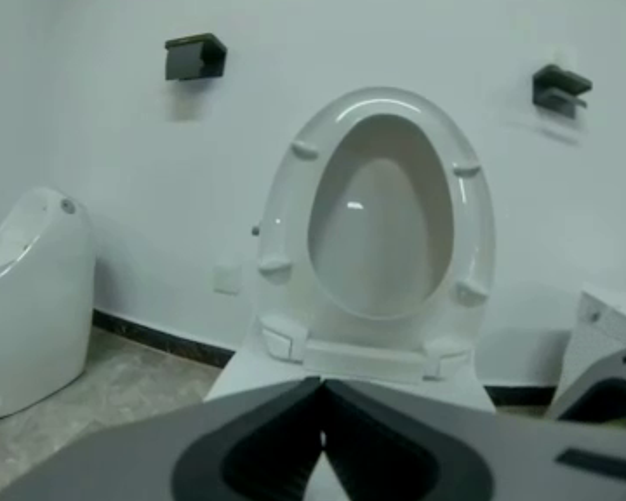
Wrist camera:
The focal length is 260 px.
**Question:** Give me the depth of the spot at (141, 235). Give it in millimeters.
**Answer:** 860

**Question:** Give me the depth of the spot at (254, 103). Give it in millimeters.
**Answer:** 716

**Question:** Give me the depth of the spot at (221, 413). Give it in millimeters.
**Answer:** 75

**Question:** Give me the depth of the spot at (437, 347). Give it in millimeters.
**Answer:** 342

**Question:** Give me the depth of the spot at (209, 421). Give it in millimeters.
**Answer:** 70

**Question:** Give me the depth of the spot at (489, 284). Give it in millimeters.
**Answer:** 333

